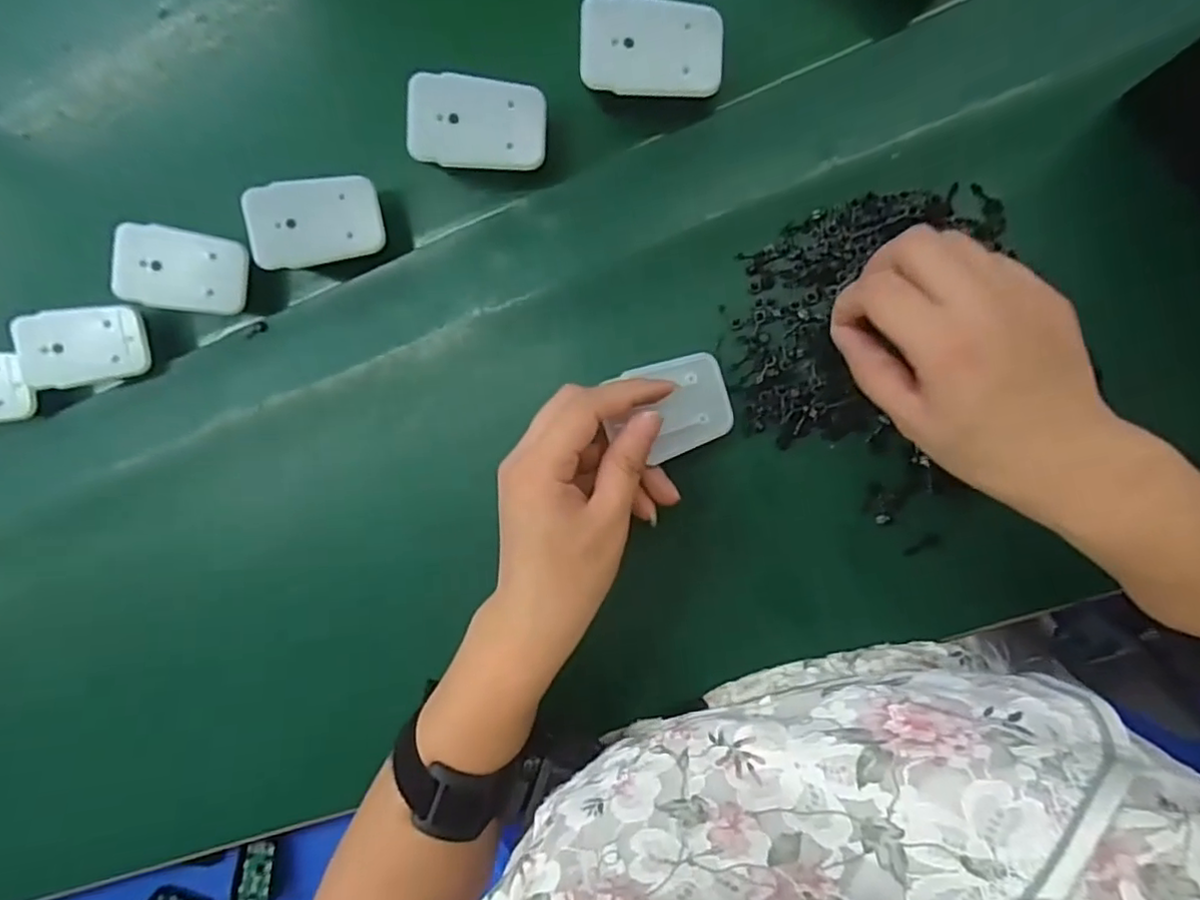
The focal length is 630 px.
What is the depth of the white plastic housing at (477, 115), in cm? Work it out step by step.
Endpoints: (406, 121), (546, 121)
True span ≈ 7.1 cm
Apparent span = 546 − 406 = 140 px
Distance from the camera = focal length × true span / apparent span = 630 × 7.1 / 140 = 31.9 cm
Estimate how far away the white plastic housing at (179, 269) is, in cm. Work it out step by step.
Endpoints: (111, 261), (248, 277)
True span ≈ 7.8 cm
Apparent span = √((248 − 111)² + (277 − 261)²) = 138 px
Distance from the camera = focal length × true span / apparent span = 630 × 7.8 / 138 = 35.6 cm
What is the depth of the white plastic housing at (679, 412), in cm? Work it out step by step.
Endpoints: (649, 454), (733, 423)
True span ≈ 4.4 cm
Apparent span = √((733 − 649)² + (454 − 423)²) = 90 px
Distance from the camera = focal length × true span / apparent span = 630 × 4.4 / 90 = 30.8 cm
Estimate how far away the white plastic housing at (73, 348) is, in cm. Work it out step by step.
Endpoints: (17, 357), (146, 334)
True span ≈ 7.8 cm
Apparent span = √((146 − 17)² + (357 − 334)²) = 131 px
Distance from the camera = focal length × true span / apparent span = 630 × 7.8 / 131 = 37.5 cm
